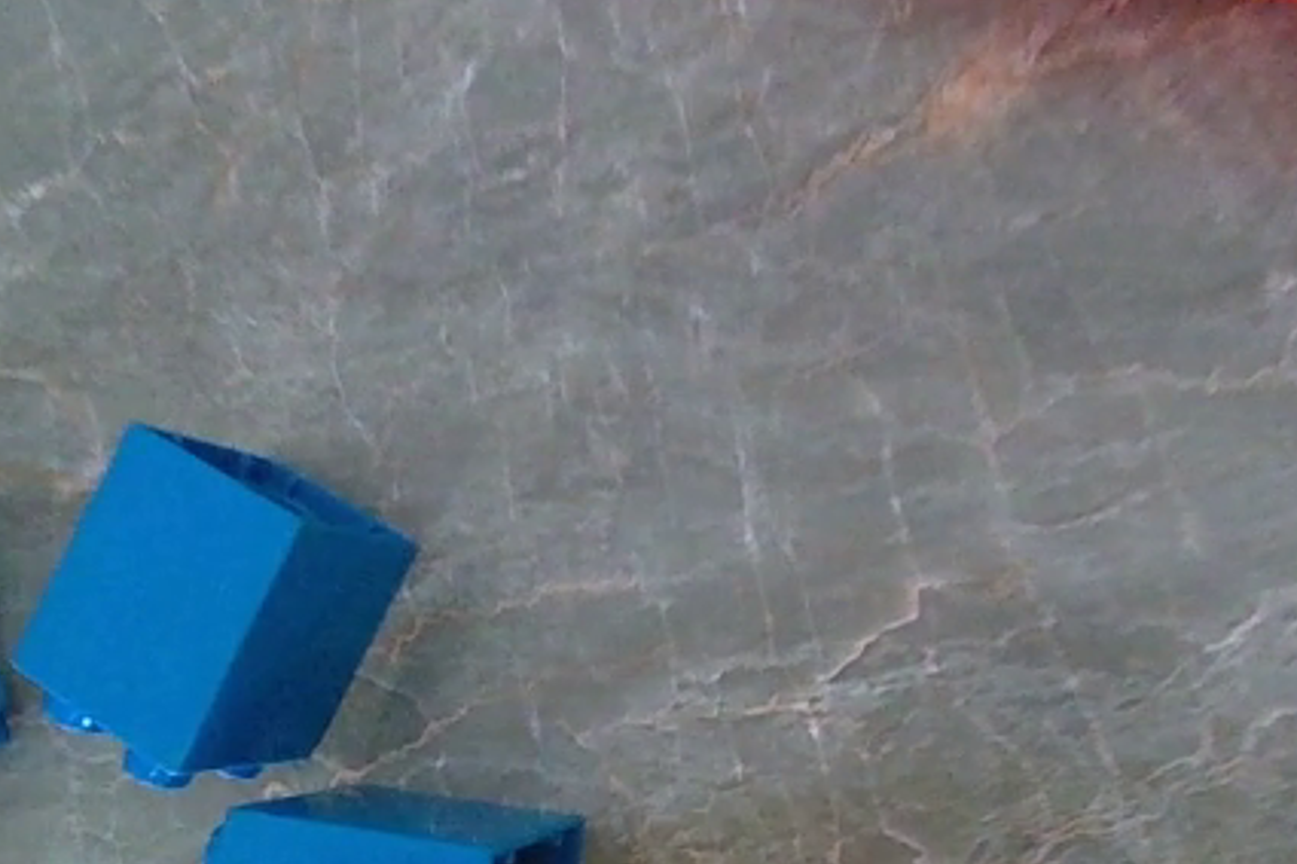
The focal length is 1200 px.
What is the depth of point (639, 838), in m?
0.17
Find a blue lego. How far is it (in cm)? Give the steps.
Pixel: (215, 606)
Opposite edges: (67, 549), (347, 692)
Apparent span = √((347 − 67)² + (692 − 549)²) = 314 px
Physical span ≈ 4.4 cm
Depth = focal length × physical span / apparent span = 1200 × 4.4 / 314 = 16.8 cm
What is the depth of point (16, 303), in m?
0.21
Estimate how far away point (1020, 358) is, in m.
0.17
